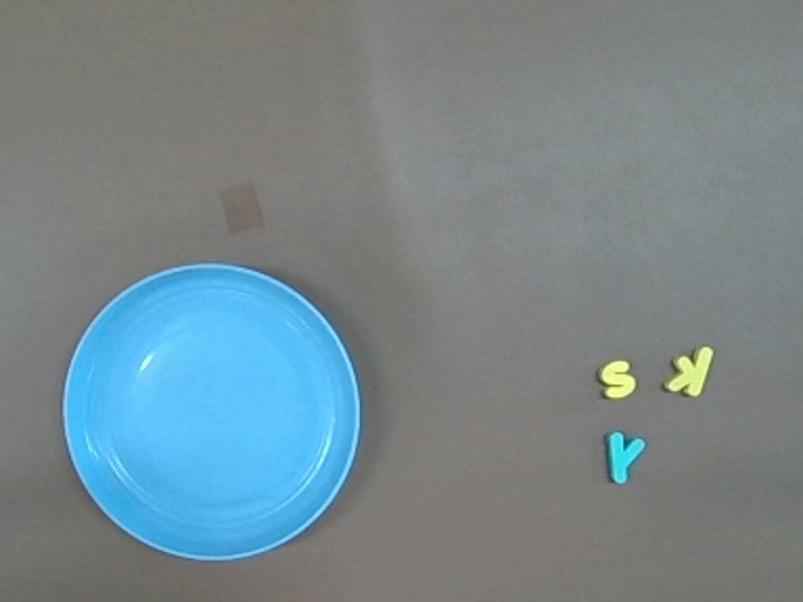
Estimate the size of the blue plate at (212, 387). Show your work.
Real span: about 19.9 cm
Edge pixels: (211, 264), (211, 559)
Span in the image = 559 - 264 = 295 px
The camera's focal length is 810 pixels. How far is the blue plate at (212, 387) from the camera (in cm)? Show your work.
Distance = focal length * real span / span in the image = 810 * 19.9 / 295 = 54.6 cm
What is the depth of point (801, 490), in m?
0.544
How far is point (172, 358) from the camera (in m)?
0.554
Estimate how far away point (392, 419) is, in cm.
55.5
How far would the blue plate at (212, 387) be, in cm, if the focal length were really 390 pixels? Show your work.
Distance = focal length * real span / span in the image = 390 * 19.9 / 295 = 26.3 cm
